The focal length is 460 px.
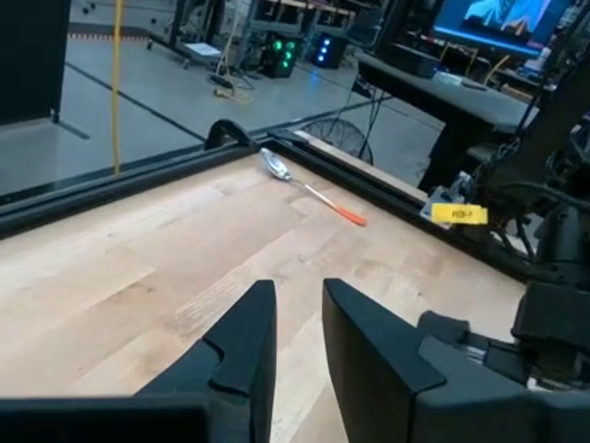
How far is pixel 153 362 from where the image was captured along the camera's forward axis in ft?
1.166

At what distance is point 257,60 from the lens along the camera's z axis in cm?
528.1

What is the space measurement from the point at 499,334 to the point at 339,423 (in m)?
0.295

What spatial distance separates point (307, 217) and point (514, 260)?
338 mm

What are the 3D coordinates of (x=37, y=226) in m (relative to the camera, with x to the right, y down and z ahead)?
(-0.258, 0.005, 0.436)

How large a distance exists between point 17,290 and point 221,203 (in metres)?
0.295

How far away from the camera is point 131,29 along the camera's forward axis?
16.798 ft

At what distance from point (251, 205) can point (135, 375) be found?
0.336 metres

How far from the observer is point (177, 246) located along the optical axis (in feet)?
1.628

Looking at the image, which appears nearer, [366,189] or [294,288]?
[294,288]

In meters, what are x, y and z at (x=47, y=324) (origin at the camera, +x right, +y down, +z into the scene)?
(-0.196, 0.081, 0.346)

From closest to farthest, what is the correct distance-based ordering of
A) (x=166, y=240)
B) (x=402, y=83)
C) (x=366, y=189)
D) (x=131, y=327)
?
(x=131, y=327), (x=166, y=240), (x=366, y=189), (x=402, y=83)

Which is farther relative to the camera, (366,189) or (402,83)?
(402,83)

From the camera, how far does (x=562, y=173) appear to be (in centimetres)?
37.8

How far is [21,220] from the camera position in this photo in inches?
16.46

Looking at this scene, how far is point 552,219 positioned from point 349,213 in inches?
14.54

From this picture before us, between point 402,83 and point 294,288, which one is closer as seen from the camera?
point 294,288

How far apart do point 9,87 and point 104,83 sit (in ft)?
4.399

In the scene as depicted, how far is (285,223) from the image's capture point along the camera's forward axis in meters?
0.630

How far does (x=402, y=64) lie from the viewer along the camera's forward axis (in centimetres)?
132.9

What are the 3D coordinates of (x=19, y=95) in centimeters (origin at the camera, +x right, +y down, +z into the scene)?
(-156.5, -71.3, 244.5)

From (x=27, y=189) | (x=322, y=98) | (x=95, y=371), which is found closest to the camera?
(x=95, y=371)

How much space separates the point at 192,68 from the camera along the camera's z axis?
15.965 ft
